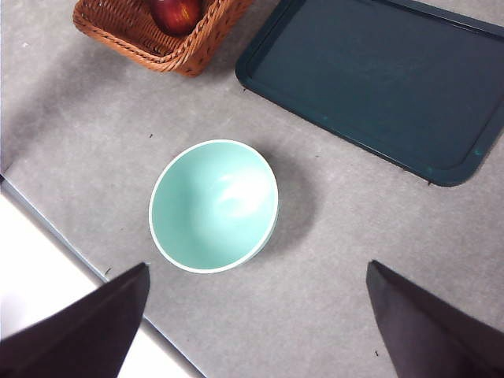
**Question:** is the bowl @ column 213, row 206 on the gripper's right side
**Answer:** nope

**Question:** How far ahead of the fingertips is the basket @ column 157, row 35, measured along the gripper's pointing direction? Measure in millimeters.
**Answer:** 390 millimeters

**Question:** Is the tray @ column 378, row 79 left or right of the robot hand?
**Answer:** right

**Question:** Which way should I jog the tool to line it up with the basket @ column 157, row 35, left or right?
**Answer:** left

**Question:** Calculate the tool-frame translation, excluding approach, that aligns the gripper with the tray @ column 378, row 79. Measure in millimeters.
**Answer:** right: 120 millimeters and up: 44 millimeters

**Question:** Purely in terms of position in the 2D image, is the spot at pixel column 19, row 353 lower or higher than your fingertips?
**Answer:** lower

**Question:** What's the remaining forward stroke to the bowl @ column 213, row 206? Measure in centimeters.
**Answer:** 23 centimeters

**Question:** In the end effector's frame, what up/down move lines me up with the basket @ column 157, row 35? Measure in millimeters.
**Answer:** up: 88 millimeters

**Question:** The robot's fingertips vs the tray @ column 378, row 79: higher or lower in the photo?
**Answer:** lower

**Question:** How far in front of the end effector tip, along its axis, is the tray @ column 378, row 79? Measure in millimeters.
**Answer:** 267 millimeters

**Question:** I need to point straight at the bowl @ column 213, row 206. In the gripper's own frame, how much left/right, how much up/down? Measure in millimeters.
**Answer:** left: 46 millimeters and down: 78 millimeters

